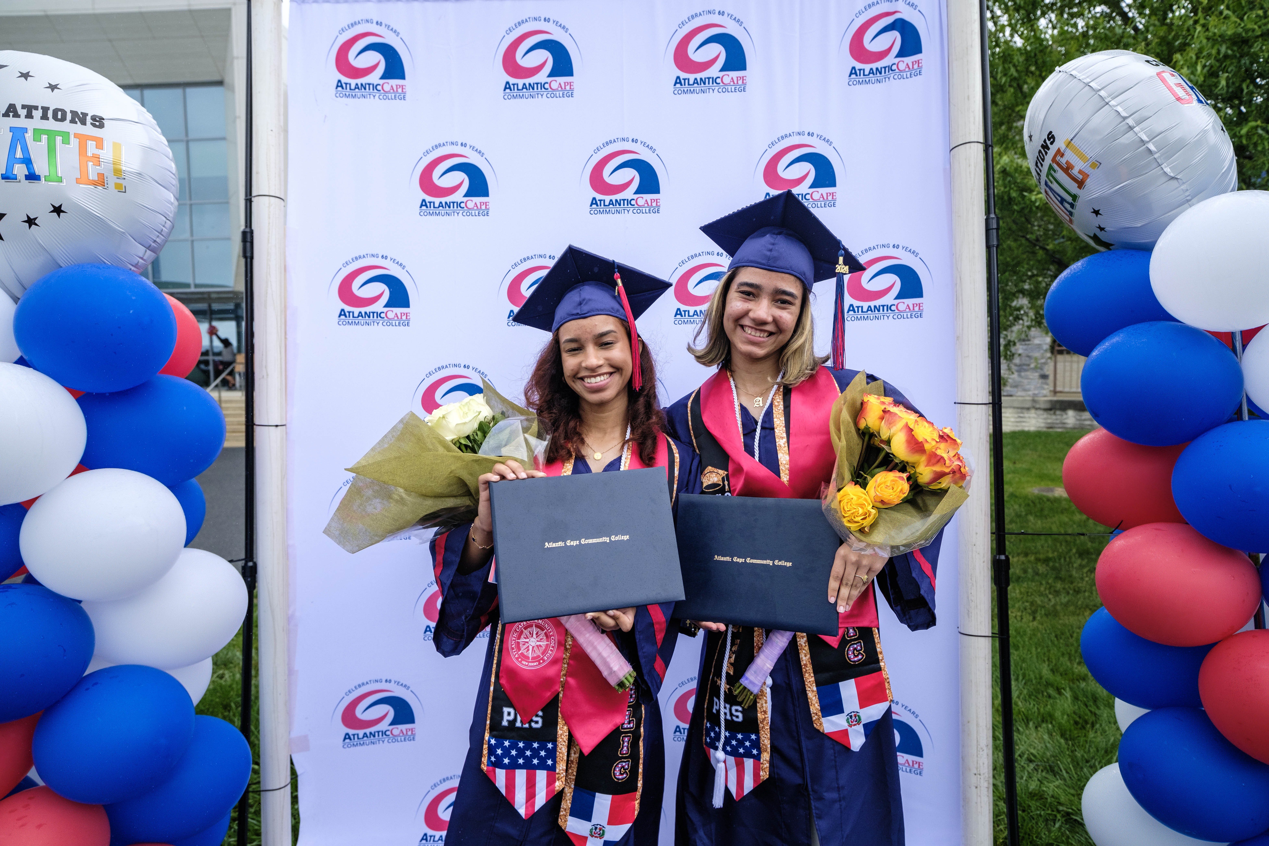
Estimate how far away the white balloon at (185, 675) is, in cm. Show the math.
Opposite edges: (86, 675), (211, 675)
Real size ≈ 38.6 cm
Size in the image = 211 - 86 = 125 px
Focal length ≈ 770 px
Distance from the camera = focal length * real size / size in the image = 770 * 38.6 / 125 = 237.8 cm
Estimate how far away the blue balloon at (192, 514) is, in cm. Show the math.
Opposite edges: (181, 482), (196, 536)
Real size ≈ 17.0 cm
Size in the image = sqrt((196 - 181)^2 + (536 - 482)^2) = 56 px
Distance from the camera = focal length * real size / size in the image = 770 * 17.0 / 56 = 233.8 cm
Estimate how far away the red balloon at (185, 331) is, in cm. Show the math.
Opposite edges: (184, 304), (179, 377)
Real size ≈ 22.7 cm
Size in the image = sqrt((184 - 179)^2 + (377 - 304)^2) = 73 px
Distance from the camera = focal length * real size / size in the image = 770 * 22.7 / 73 = 239.4 cm
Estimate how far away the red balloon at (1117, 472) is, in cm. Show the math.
Opposite edges: (1062, 476), (1171, 476)
Real size ≈ 29.8 cm
Size in the image = 1171 - 1062 = 109 px
Distance from the camera = focal length * real size / size in the image = 770 * 29.8 / 109 = 210.5 cm
